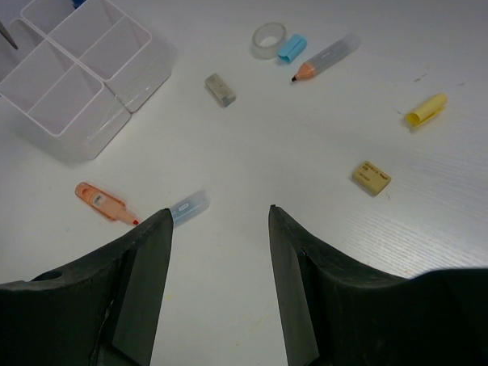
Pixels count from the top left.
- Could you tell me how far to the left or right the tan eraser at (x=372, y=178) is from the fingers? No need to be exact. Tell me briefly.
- Estimate: 15 cm to the right.
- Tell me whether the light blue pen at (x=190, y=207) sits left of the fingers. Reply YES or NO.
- YES
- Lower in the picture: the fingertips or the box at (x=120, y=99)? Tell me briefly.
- In the picture, the fingertips appear lower than the box at (x=120, y=99).
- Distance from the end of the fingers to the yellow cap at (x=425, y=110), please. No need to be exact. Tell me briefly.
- I'd put it at 29 cm.
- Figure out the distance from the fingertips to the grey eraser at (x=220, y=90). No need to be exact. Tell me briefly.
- 32 cm away.
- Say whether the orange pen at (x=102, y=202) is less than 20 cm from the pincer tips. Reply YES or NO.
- NO
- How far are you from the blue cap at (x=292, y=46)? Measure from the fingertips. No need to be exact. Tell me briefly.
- Approximately 35 cm.
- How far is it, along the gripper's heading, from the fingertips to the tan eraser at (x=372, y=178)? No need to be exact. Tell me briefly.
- Estimated 13 cm.
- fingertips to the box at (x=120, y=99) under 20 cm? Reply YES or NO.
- NO
